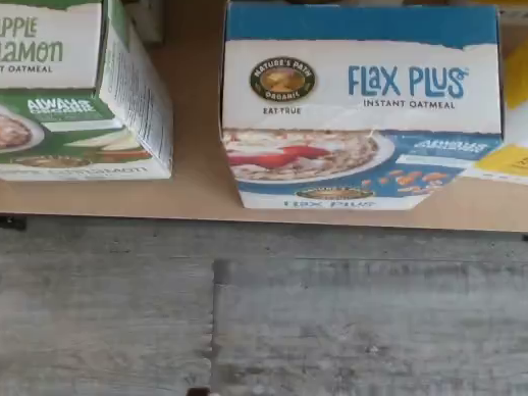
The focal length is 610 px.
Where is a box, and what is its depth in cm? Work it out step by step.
Position in the image: (358, 107)
Opposite edges: (222, 104), (500, 109)
Span in the image = sqrt((500 - 222)**2 + (109 - 104)**2) = 278 px
True span ~ 12.2 cm
Distance = focal length * true span / span in the image = 610 * 12.2 / 278 = 26.8 cm
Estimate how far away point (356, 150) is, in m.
0.299
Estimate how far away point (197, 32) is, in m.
0.497
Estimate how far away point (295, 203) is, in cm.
41.9
